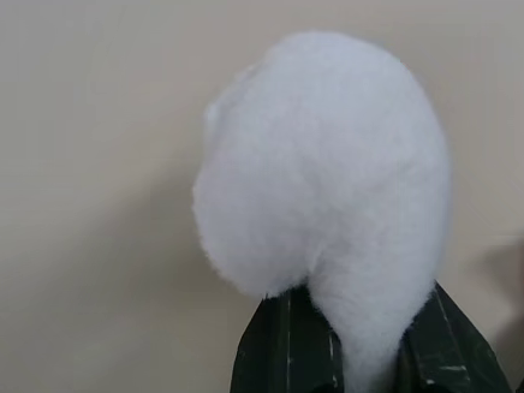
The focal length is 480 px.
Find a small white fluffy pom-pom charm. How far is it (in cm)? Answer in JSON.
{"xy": [323, 183], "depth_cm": 6.3}
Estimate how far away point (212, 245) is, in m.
0.070
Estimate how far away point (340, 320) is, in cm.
6.5
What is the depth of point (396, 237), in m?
0.064
